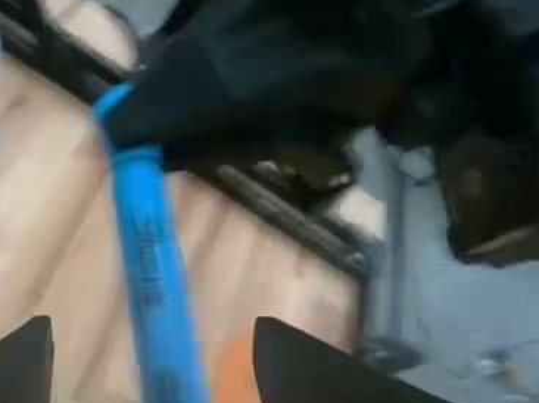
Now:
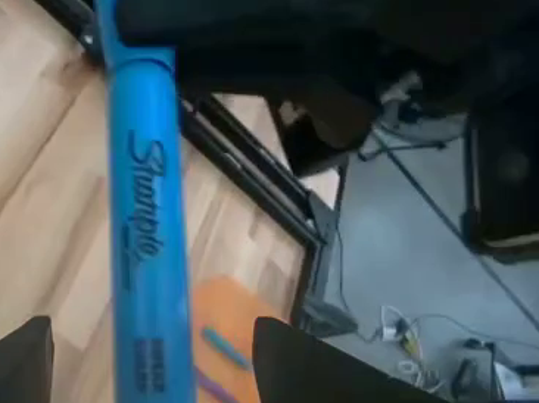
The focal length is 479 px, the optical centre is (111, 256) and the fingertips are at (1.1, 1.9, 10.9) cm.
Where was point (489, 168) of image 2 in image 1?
[454, 186]
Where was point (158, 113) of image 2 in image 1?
[150, 195]
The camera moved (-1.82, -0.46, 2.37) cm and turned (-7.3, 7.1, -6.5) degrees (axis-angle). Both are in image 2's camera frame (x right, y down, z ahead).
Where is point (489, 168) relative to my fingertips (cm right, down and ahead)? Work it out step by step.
Match in image 1: (454, 186)
Lens distortion: small
With the camera's turn undone = (454, 186) rotated by (7.3, -7.1, 6.5) degrees = (386, 165)
Shift in x = 386 - 489 = -103 px
Pixels from centre = 386 - 111 = 275 px
Depth = (focal length * move right - pixels from centre * move ahead) / shift = (479 * (-1.82) - 275 * 2.37) / (-103) = (-871.78 - 651.75) / (-103) = -1523.53 / (-103) = 14.8 cm
Right of the camera ≈ 11.9 cm
Down from the camera ≈ -2.8 cm
From the fingertips = (right, down, depth) - fingertips = (11.9, -2.8, 14.8) - (1.1, 1.9, 10.9) = (10.8, -4.7, 3.9) cm
Is that point where the fingertips would close? no
